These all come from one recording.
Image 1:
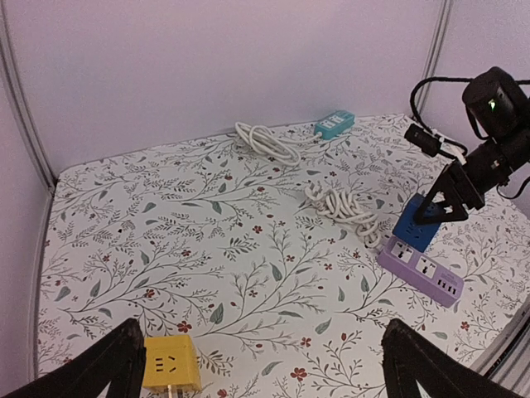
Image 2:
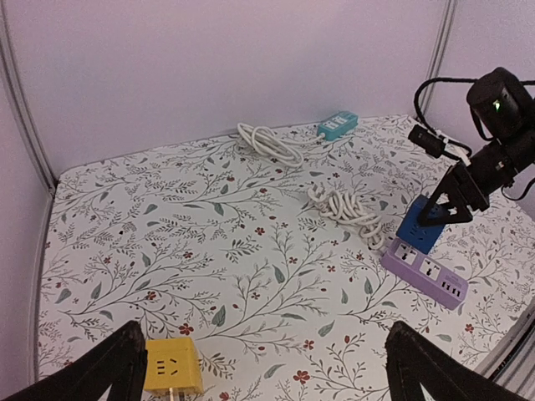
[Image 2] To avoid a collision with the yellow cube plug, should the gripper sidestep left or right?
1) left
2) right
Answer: 2
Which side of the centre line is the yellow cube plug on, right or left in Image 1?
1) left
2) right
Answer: 1
